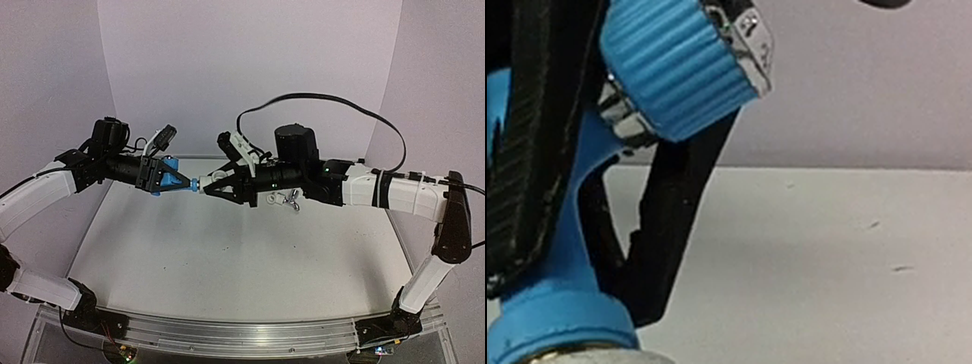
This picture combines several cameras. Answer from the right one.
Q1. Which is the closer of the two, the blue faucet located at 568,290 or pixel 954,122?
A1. the blue faucet located at 568,290

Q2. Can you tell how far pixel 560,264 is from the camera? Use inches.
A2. 4 in

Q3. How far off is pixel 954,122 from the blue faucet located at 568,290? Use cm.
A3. 72 cm

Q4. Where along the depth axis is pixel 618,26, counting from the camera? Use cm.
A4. 12 cm

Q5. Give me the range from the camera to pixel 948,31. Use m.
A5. 0.67 m

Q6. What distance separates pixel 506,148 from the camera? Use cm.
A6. 11 cm

